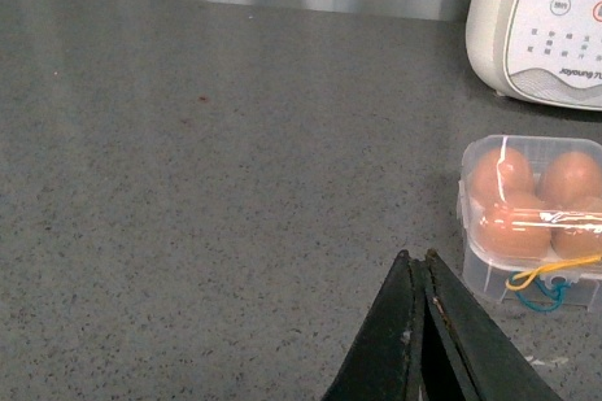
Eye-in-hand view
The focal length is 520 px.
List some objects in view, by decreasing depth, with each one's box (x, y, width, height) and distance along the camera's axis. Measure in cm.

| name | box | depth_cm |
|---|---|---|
| brown egg | [468, 147, 67, 61] | 32.3 |
| blue rubber band | [509, 273, 62, 40] | 30.3 |
| brown egg | [475, 192, 76, 66] | 28.8 |

